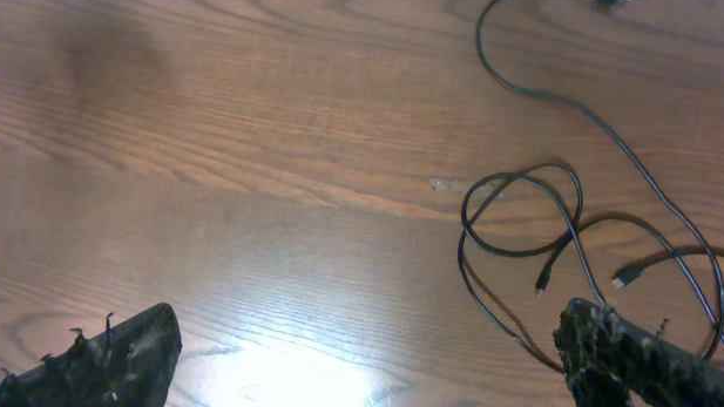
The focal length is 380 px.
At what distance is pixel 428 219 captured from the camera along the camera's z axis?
1.409 ft

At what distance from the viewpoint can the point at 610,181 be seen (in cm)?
41.3

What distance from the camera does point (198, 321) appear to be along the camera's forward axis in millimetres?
446

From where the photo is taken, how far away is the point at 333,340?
42.8 centimetres

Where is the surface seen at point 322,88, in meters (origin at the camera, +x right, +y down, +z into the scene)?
(-0.048, -0.138, 0.458)

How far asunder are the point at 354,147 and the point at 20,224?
0.44 meters

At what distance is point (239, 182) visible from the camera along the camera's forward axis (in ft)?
1.50

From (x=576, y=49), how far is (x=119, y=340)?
50.3cm

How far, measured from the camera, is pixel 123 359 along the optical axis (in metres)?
0.07

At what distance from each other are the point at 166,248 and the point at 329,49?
1.024 feet

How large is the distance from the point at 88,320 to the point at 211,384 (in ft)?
0.58

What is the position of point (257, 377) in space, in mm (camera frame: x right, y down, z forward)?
(-120, 199, 433)

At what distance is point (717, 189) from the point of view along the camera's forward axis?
0.40m

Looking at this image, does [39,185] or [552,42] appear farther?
[39,185]

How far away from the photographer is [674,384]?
0.06m

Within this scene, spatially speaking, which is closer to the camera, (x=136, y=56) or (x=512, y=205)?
(x=512, y=205)

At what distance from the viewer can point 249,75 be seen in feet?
1.54

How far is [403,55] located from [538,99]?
0.16 metres

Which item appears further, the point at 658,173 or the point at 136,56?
the point at 136,56

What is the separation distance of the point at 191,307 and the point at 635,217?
1.671 ft

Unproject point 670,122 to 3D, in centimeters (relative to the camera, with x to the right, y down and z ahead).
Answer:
(33.7, -8.8, 41.3)
